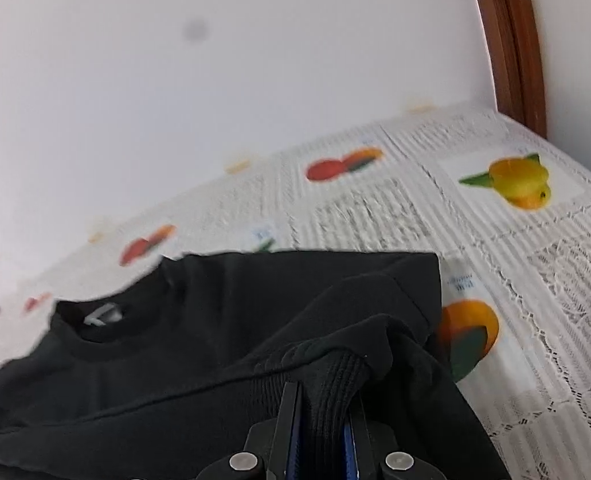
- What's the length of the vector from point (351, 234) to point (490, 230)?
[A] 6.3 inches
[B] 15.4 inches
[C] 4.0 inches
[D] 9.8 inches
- [C]
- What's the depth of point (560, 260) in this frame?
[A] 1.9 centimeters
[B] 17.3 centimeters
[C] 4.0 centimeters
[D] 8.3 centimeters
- [B]
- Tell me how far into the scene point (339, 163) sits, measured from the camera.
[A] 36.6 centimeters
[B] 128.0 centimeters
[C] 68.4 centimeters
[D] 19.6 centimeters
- [A]
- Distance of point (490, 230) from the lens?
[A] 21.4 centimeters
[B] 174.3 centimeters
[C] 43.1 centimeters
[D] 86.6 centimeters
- [A]
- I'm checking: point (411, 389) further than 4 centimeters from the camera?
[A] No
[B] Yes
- [B]
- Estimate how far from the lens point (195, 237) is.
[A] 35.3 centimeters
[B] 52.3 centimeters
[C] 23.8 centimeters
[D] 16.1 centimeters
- [A]
